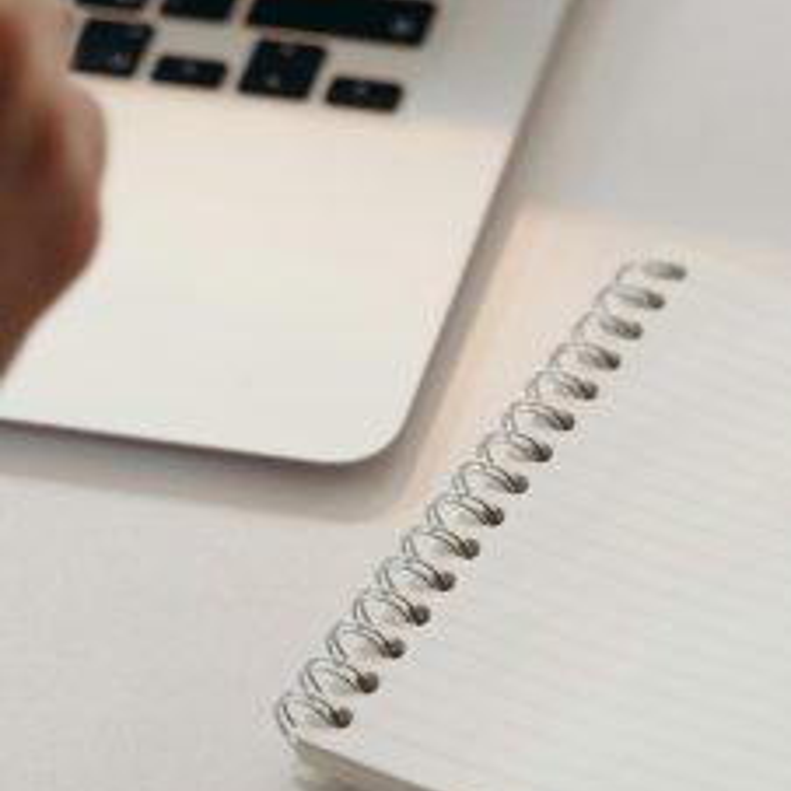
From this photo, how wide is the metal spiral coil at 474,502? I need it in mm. 12 millimetres
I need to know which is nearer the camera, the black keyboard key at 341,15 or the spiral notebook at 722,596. the spiral notebook
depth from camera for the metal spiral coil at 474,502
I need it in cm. 81.8 centimetres
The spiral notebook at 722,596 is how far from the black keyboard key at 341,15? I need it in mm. 192 millimetres
